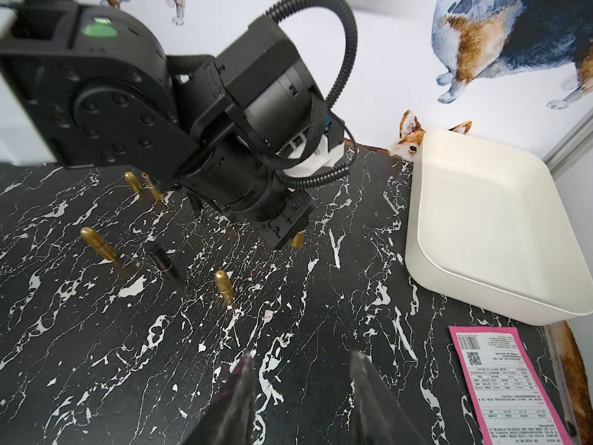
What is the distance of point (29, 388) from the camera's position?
0.322 meters

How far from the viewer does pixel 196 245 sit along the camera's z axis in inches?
17.67

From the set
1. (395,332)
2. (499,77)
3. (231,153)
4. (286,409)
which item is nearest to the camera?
(231,153)

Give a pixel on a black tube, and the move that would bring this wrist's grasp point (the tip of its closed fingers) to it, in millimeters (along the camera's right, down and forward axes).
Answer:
[160,261], offset (-201, 2, 274)

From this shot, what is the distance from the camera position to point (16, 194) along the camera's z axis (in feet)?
1.635

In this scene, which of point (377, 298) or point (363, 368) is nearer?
point (363, 368)

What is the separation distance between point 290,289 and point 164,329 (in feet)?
0.623

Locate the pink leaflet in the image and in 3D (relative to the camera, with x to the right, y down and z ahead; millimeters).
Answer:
[506, 385], at (293, 212, 332)

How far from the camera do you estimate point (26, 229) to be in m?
0.455

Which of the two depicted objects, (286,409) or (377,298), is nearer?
(286,409)

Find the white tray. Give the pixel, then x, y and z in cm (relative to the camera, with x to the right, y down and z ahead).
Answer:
(499, 296), at (29.3, 10.0, 34.7)

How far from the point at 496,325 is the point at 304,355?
12.24 inches

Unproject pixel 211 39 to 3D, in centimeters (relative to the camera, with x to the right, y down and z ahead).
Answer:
(-20.4, -41.0, 61.2)

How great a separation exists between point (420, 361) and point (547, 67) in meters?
0.526

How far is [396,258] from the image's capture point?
44.6 centimetres

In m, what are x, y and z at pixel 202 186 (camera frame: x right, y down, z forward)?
(-0.068, -0.024, 0.184)

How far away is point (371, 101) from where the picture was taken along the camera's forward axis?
22.50 inches

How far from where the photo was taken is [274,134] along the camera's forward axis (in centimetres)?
17.7

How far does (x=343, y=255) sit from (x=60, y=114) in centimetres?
39.4

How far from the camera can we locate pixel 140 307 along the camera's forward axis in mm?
383
